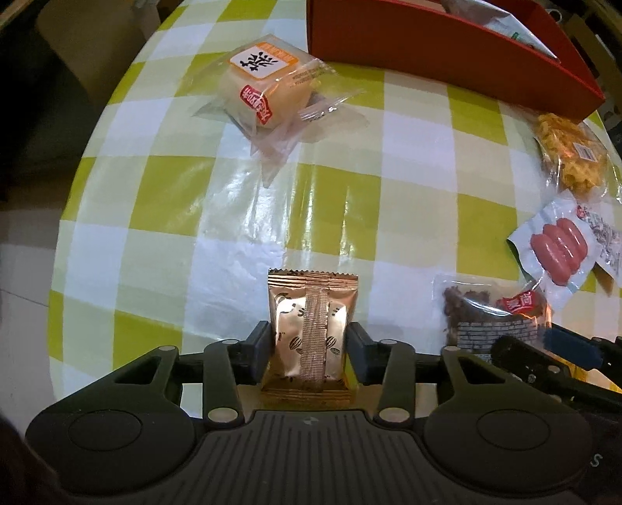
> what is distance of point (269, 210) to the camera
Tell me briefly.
The z-distance from the camera to point (269, 210) is 17.4 cm.
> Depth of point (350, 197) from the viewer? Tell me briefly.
Point (350, 197) lies at roughly 17.6 cm from the camera.
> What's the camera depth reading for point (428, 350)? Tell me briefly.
Point (428, 350) lies at roughly 16.3 cm from the camera.
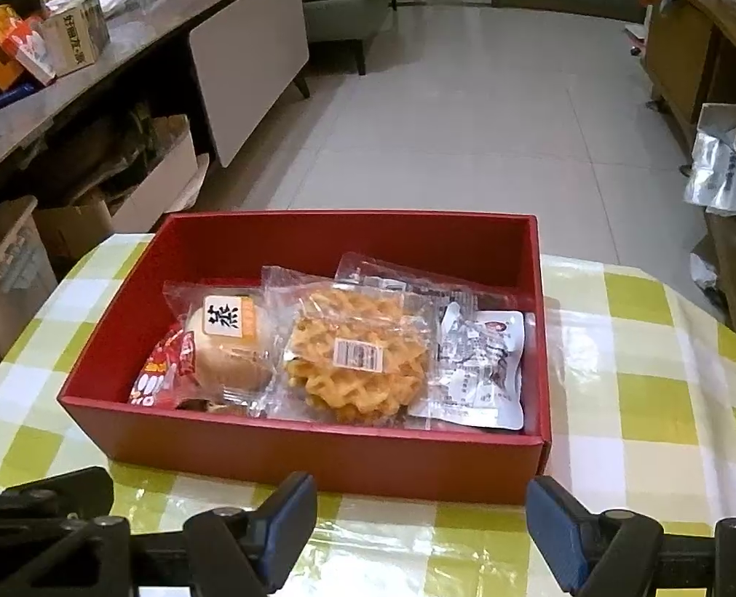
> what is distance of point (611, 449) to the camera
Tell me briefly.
The z-distance from the camera to point (611, 449) is 30.0 cm.
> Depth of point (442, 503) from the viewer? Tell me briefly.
Point (442, 503) lies at roughly 29.0 cm from the camera.
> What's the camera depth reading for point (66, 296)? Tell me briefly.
Point (66, 296) lies at roughly 47.8 cm from the camera.
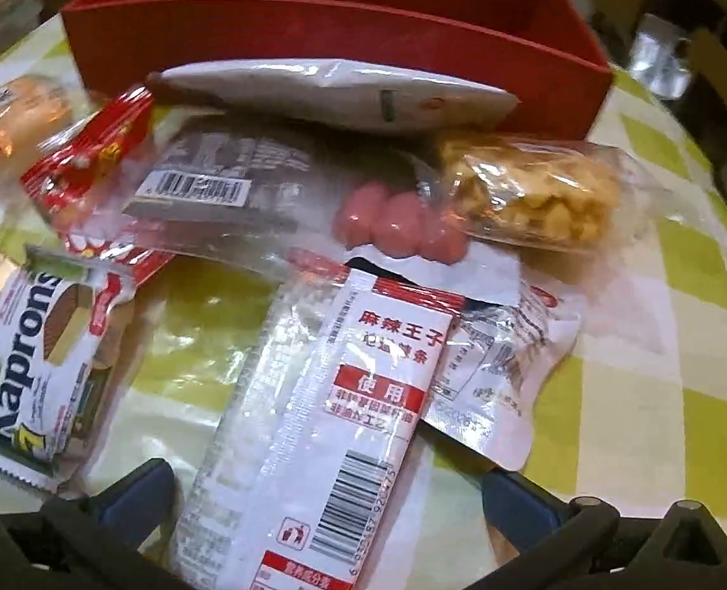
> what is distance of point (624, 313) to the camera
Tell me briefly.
The z-distance from the camera to point (624, 313) is 19.1 cm.
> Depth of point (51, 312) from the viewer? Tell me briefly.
Point (51, 312) lies at roughly 14.3 cm from the camera.
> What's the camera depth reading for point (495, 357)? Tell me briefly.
Point (495, 357) lies at roughly 15.3 cm from the camera.
